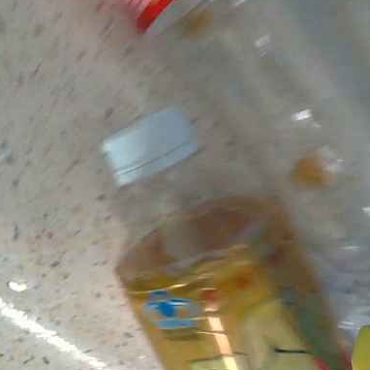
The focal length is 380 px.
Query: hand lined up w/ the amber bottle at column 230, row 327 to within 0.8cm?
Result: No.
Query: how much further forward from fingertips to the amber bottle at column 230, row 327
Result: Roughly 1.5cm.
